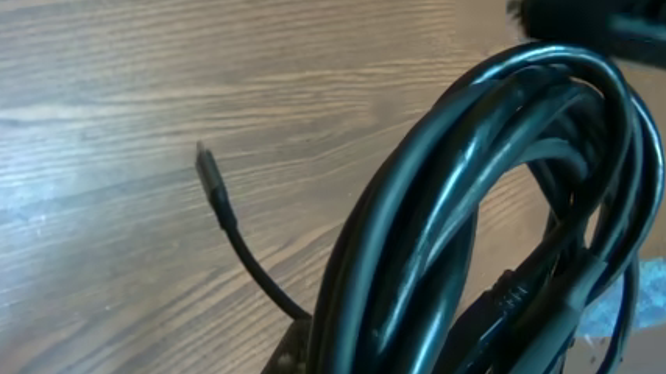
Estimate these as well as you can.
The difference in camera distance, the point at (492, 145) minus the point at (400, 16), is -58.7 cm.
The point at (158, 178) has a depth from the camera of 43.1 cm.
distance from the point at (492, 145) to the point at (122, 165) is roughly 38.6 cm
